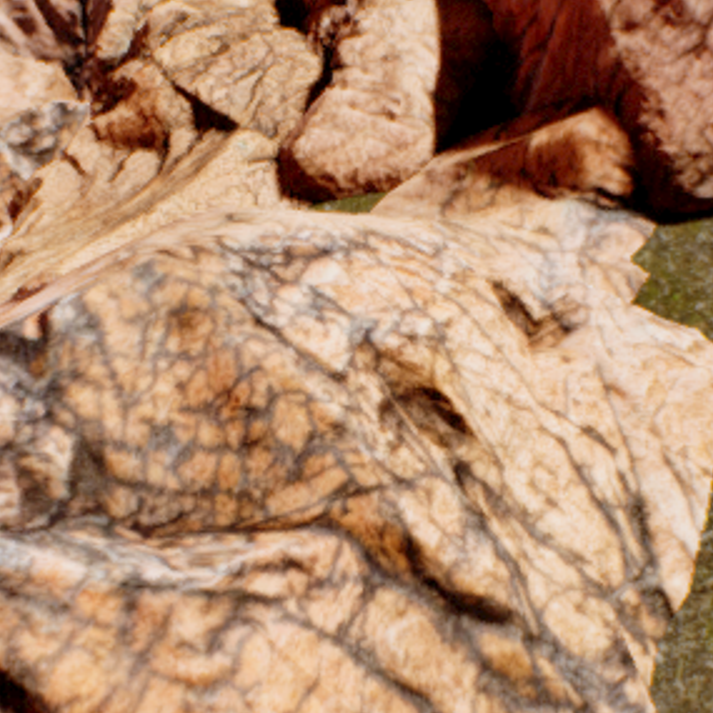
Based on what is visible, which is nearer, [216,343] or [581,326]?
[216,343]

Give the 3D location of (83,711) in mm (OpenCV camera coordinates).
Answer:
(-1067, 1389, 3009)

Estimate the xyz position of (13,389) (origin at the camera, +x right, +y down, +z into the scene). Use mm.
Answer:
(-1674, 166, 3833)

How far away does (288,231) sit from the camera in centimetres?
452

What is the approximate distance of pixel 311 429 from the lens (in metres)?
3.69

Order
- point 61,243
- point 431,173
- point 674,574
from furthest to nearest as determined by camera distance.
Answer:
point 61,243
point 431,173
point 674,574

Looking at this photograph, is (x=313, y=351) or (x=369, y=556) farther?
(x=313, y=351)

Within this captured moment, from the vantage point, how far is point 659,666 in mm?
4455

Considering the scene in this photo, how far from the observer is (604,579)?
4526 mm

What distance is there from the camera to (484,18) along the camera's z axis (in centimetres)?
856

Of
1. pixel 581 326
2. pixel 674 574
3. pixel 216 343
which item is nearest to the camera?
pixel 216 343

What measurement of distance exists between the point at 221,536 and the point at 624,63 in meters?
5.37

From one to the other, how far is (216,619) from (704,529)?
3192 millimetres

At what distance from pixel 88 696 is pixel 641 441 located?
3595mm

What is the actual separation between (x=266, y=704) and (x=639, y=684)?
2.03 meters

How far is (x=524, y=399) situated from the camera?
15.6 ft

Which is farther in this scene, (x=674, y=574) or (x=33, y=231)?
(x=33, y=231)

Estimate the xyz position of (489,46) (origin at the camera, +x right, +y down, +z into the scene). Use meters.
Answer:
(1.37, -3.21, 8.62)

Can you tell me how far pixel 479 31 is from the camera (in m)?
8.56

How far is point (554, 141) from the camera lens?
7.09 m

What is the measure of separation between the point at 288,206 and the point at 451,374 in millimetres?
4368

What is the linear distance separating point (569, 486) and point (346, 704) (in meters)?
2.04

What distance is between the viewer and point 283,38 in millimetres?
9783
